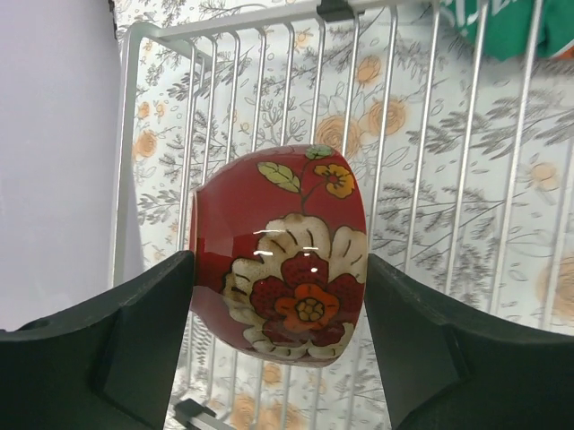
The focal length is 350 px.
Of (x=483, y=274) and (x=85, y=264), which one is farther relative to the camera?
(x=85, y=264)

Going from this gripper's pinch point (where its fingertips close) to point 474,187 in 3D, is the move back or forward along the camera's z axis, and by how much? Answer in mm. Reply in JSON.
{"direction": "forward", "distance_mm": 78}

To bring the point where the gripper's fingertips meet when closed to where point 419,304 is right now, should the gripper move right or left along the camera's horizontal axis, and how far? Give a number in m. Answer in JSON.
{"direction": "right", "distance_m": 0.037}

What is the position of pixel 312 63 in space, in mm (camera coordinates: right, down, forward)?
(26, -125, 283)

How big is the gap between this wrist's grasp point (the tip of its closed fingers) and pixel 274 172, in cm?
3.7

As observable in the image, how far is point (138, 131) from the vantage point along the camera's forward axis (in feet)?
1.293

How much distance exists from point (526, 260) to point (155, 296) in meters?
0.218

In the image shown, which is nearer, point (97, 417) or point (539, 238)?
point (97, 417)

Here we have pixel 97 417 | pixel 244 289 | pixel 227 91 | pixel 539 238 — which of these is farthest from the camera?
pixel 227 91

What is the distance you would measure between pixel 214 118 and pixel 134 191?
0.448 ft

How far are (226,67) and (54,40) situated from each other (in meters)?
0.221

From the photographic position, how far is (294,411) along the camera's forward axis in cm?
29.8

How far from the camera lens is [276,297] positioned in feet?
0.441

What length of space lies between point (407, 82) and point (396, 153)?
50 mm

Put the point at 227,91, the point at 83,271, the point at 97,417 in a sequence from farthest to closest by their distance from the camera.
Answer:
the point at 83,271 → the point at 227,91 → the point at 97,417

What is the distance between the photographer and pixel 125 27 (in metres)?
0.403

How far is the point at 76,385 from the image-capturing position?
6.4 cm

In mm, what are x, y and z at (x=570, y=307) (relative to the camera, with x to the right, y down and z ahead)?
(170, 52, 203)

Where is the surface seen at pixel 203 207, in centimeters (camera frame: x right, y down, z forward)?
(-3.2, -0.5, 14.9)

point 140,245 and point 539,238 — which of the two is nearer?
point 539,238

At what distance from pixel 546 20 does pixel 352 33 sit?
12.9 centimetres

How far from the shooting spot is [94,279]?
385 mm

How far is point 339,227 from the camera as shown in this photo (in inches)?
5.37

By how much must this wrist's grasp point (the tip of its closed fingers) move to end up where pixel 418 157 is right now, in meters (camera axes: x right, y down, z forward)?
(0.096, -0.060, 0.091)

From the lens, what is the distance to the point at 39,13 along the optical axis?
1.254ft

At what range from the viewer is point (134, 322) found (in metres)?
0.088

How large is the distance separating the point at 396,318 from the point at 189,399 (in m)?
0.238
